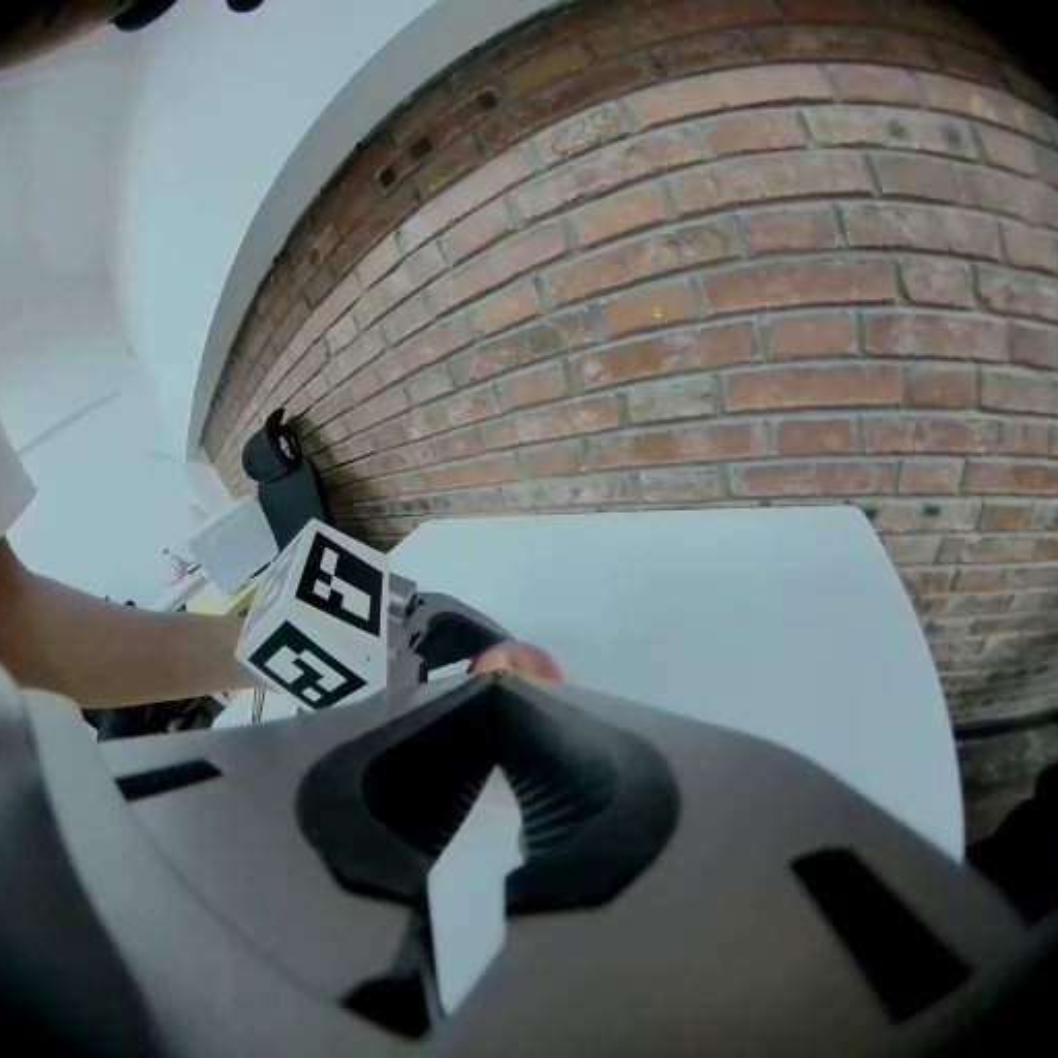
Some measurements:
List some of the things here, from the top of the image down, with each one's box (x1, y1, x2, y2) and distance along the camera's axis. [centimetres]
1. black office chair: [242, 407, 331, 550]; 72.7 cm
2. white box: [188, 498, 277, 595]; 85.3 cm
3. white marker cube: [236, 521, 391, 711]; 12.5 cm

